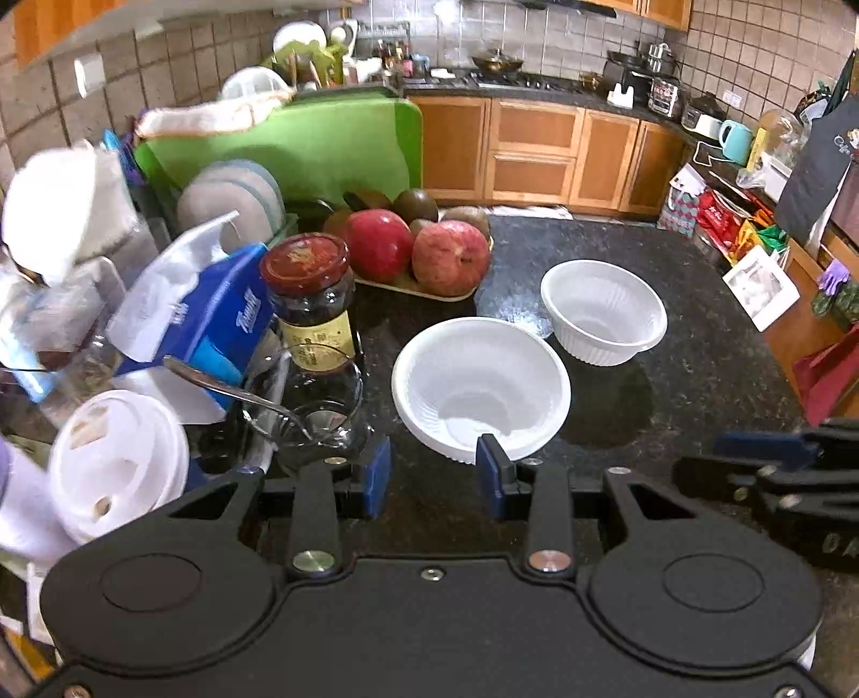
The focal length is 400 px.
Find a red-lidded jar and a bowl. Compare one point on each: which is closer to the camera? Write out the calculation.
Red-lidded jar: at (308, 277), depth ≈ 25.7 cm
Bowl: at (466, 379), depth ≈ 33.9 cm
Depths: 25.7 < 33.9
Closer to the camera: red-lidded jar
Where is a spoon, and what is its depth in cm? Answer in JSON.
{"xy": [186, 371], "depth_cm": 20.5}
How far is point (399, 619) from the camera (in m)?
0.048
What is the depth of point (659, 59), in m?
1.906
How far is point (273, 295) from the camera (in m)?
0.265
